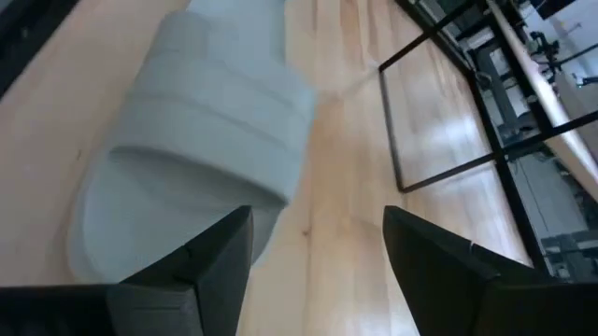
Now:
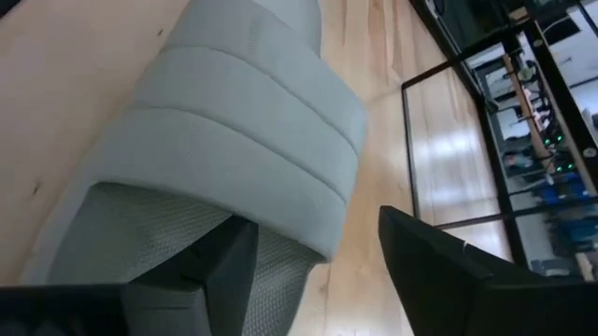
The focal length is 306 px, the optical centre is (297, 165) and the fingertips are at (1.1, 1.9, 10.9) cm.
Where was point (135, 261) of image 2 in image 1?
[145, 208]
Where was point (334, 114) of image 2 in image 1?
[282, 91]
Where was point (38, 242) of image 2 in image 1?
[79, 194]
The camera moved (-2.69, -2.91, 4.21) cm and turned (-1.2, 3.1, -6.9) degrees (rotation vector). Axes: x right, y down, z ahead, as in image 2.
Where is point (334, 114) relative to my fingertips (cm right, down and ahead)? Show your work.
In image 1: (282, 91)
Lens distortion: small
Corrected for the turn = (282, 91) rotated by (1.2, -3.1, 6.9) degrees = (275, 82)
Parallax in x = 275 − 334 = -59 px
Pixels from centre = 275 − 297 = -22 px
Depth = (focal length × move right − pixels from centre × move ahead) ÷ parallax = (306 × (-2.69) − (-22) × 4.21) ÷ (-59) = (-823.14 − (-92.62)) ÷ (-59) = -730.52 ÷ (-59) = 12.4 cm
Right of the camera = (x − centre x) × depth ÷ focal length = (334 − 297) × 12.4 ÷ 306 = 1.5 cm
Down from the camera = (y − centre y) × depth ÷ focal length = (114 − 165) × 12.4 ÷ 306 = -2.1 cm
From the fingertips = (right, down, depth) − fingertips = (1.5, -2.1, 12.4) − (1.1, 1.9, 10.9) = (0.4, -4.0, 1.5) cm
Between the fingers? no
